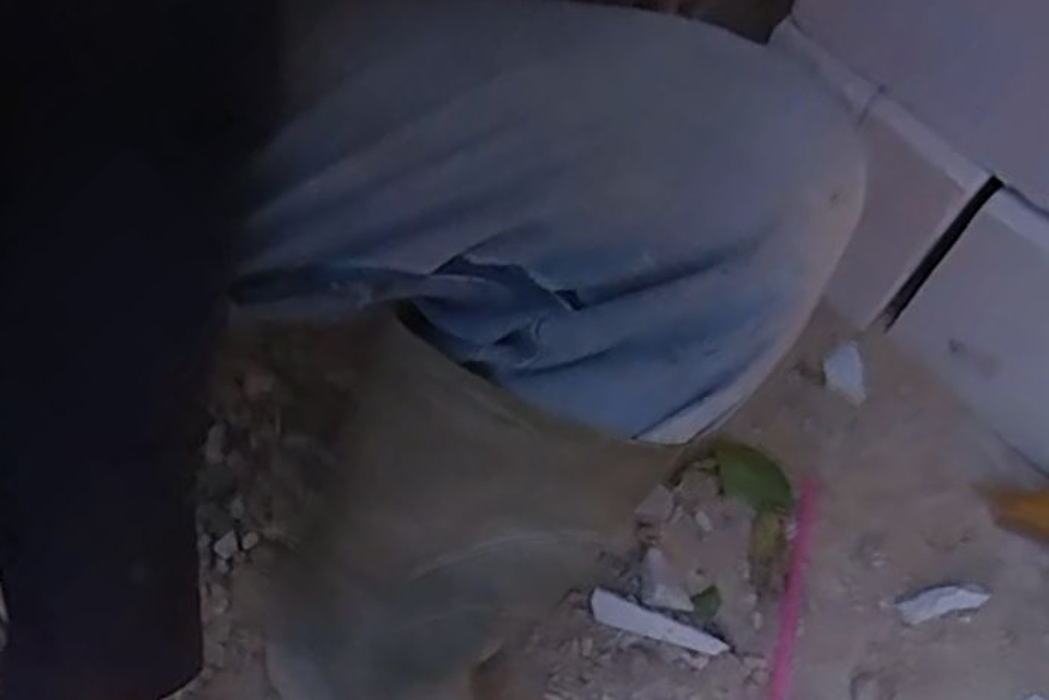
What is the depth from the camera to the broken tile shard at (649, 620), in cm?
63.9
